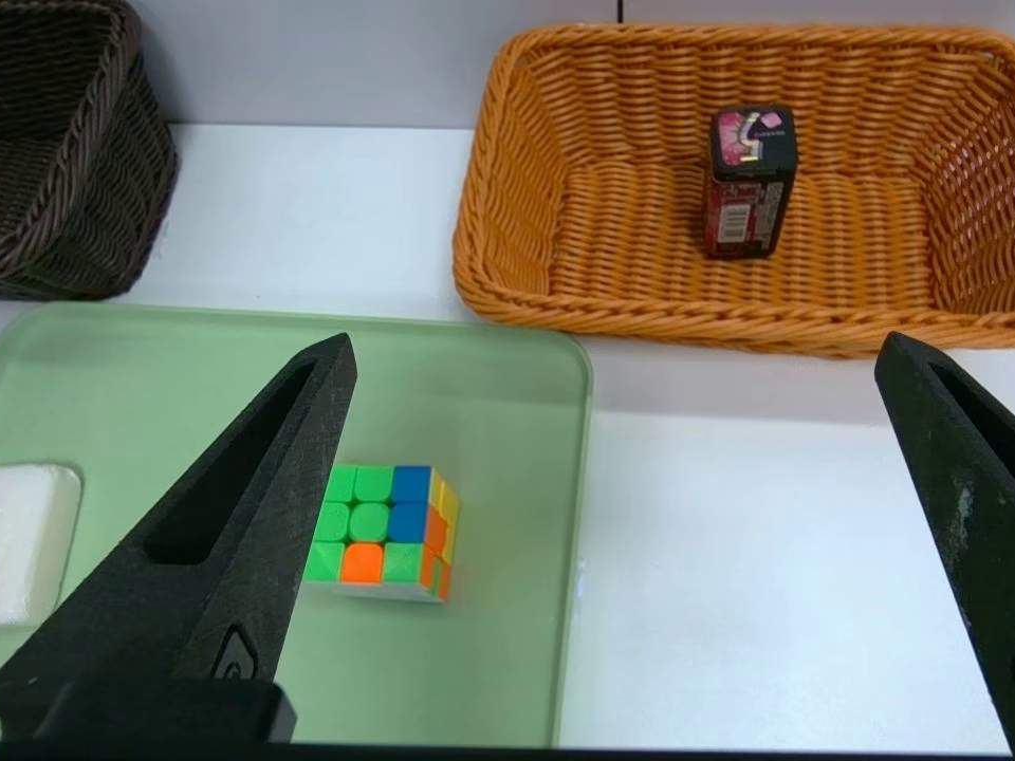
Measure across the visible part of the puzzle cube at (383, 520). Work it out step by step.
True size ≈ 6.0 cm
Opposite edges: (374, 596), (391, 466)
Size in pixels = √((391 − 374)² + (596 − 466)²) = 131 px
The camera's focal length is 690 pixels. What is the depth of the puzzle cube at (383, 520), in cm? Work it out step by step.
Distance = focal length × true size / size in pixels = 690 × 6.0 / 131 = 31.6 cm
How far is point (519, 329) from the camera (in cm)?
40.8
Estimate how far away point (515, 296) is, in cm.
32.9
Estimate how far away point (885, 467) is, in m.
0.366
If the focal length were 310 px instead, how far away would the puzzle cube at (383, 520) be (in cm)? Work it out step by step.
Distance = focal length × true size / size in pixels = 310 × 6.0 / 131 = 14.2 cm
